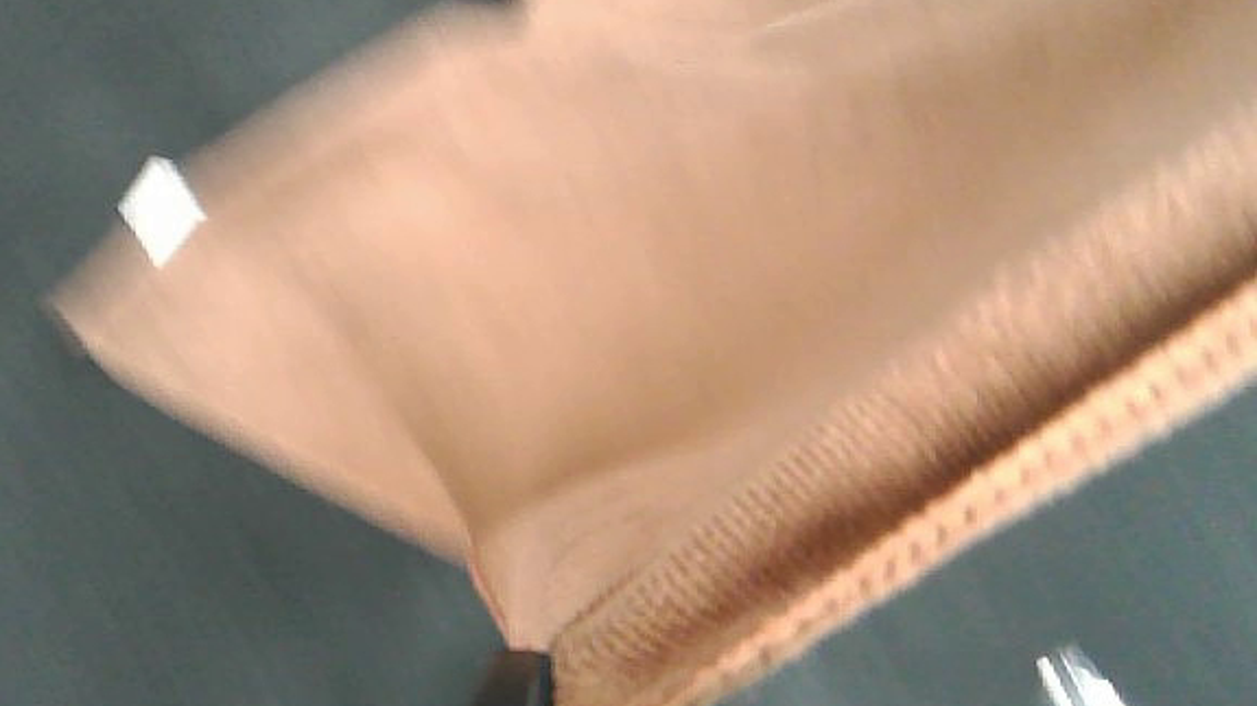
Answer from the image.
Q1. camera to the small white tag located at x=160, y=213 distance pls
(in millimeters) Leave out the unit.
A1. 446

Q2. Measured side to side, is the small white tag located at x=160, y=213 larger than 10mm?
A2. Yes

